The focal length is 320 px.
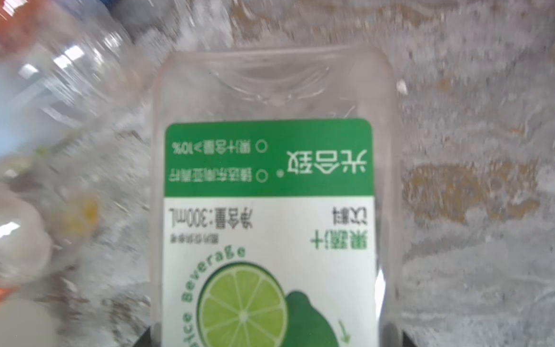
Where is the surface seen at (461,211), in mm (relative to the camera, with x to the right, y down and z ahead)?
(89, 17, 156)

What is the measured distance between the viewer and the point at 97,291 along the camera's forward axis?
0.19m

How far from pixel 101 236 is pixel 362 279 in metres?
0.18

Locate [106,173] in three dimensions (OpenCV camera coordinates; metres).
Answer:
(-0.109, 0.000, 0.201)

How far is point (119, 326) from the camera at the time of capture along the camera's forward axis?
7.20 inches

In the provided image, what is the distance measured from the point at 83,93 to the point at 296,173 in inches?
5.54

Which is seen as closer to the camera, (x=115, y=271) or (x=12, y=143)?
(x=12, y=143)

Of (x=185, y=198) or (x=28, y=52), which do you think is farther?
(x=28, y=52)

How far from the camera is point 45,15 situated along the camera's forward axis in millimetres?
149

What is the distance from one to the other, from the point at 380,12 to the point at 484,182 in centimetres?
10.3

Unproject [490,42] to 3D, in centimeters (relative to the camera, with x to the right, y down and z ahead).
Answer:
(11.1, -6.5, 16.5)

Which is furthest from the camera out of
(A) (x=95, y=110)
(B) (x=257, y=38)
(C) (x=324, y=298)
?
(B) (x=257, y=38)

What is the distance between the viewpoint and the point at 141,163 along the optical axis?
0.644ft

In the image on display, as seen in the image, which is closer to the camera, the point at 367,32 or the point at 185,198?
the point at 185,198

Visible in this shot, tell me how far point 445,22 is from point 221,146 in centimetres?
16.2

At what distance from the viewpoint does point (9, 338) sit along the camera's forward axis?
0.15 metres

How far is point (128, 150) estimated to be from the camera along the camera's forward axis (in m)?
0.20

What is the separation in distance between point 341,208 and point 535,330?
137mm

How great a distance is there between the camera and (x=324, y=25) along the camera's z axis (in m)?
0.19

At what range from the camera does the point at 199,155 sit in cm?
6.9

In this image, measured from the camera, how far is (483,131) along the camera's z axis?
0.16 metres

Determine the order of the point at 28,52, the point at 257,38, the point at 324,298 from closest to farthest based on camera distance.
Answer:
1. the point at 324,298
2. the point at 28,52
3. the point at 257,38

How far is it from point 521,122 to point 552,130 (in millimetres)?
13
